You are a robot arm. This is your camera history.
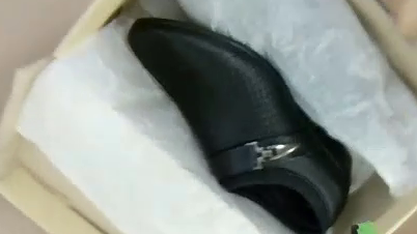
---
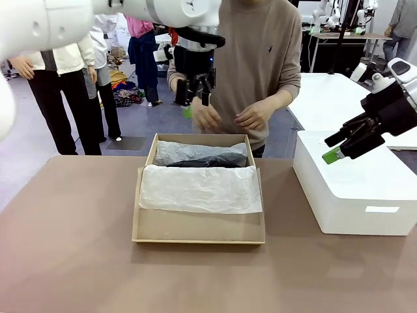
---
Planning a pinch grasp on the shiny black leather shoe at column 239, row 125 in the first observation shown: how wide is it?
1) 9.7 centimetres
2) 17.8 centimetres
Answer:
1) 9.7 centimetres
